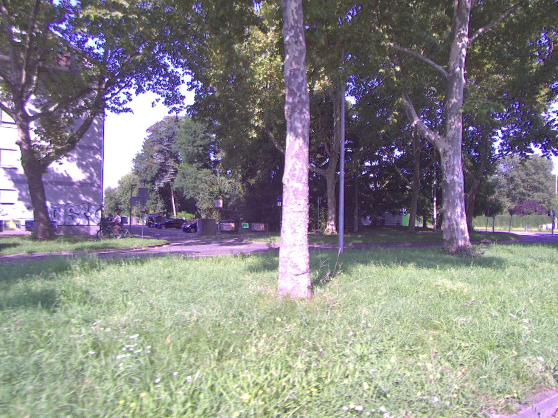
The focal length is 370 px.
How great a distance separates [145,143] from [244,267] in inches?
2588

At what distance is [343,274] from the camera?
701 cm

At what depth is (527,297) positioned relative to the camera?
17.3ft

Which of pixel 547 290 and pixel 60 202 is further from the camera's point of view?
pixel 60 202

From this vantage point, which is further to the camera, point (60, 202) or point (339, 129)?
point (60, 202)

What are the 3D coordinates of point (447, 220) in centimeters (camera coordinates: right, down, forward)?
(570, 37, 1298)

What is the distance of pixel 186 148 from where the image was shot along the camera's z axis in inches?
1973

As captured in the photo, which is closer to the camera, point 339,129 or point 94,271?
point 94,271

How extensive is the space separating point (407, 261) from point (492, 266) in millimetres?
1746

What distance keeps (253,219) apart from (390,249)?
26467 mm

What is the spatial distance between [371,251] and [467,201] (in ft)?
112

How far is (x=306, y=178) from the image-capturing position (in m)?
5.13

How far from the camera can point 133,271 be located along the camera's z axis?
6451 millimetres

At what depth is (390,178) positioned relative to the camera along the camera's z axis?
49.8 metres

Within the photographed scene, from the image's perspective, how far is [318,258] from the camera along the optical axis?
9.21 m

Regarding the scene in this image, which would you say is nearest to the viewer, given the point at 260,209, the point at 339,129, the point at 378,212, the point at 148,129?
the point at 339,129

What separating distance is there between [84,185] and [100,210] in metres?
2.20

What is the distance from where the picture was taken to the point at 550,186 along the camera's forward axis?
82931mm

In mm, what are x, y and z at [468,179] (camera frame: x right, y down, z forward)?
(20187, -2997, 41103)

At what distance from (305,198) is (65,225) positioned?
1087 inches

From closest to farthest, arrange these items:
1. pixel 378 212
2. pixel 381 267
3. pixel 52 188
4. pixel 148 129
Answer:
pixel 381 267
pixel 52 188
pixel 378 212
pixel 148 129

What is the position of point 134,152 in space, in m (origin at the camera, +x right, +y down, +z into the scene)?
(-26.84, -10.03, 67.93)

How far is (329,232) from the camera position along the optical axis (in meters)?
28.7
